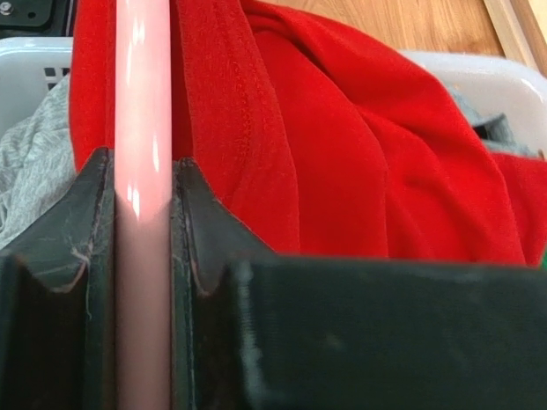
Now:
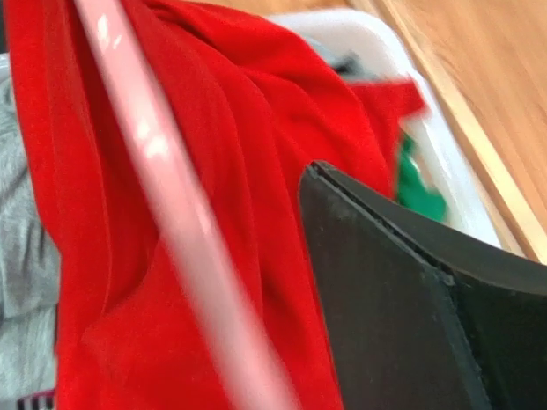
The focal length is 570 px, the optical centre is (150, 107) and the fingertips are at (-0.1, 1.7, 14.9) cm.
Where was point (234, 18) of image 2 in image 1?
[360, 44]
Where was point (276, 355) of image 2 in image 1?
out of view
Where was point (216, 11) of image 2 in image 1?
[338, 33]
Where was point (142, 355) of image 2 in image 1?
out of view
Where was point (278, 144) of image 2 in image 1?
[388, 212]
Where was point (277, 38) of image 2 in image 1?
[410, 78]
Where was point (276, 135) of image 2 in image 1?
[387, 199]
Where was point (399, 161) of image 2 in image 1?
[542, 266]
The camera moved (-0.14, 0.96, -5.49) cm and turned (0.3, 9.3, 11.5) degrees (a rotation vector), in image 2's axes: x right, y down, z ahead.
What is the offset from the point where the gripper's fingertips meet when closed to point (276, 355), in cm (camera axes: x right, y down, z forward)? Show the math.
Same point in image 1: out of view, so can't triangulate
Depth: about 26.3 cm
Right of the camera: about 5.8 cm
Down from the camera: about 11.6 cm
Offset = (right, down, depth) - fingertips = (5.8, 11.6, 26.3) - (-0.1, 1.7, 14.9) = (5.9, 9.9, 11.4) cm
Between the fingers? no
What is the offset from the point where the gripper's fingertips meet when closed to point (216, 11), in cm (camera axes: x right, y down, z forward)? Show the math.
Same point in image 1: (338, 33)
Lens distortion: small
With the camera's turn undone = (338, 33) rotated by (-0.3, -9.3, -11.5) degrees = (223, 13)
Disparity in x = 223 - 216 = 7 px, too small to triangulate
Depth: about 36.8 cm
Right of the camera = (x - centre x) * depth / focal length = (216 - 150) * 36.8 / 570 = 4.3 cm
Down from the camera = (y - centre y) * depth / focal length = (11 - 107) * 36.8 / 570 = -6.2 cm
Offset = (right, down, depth) - fingertips = (4.3, -6.2, 36.8) - (-0.1, 1.7, 14.9) = (4.4, -7.9, 21.9) cm
Between the fingers? no
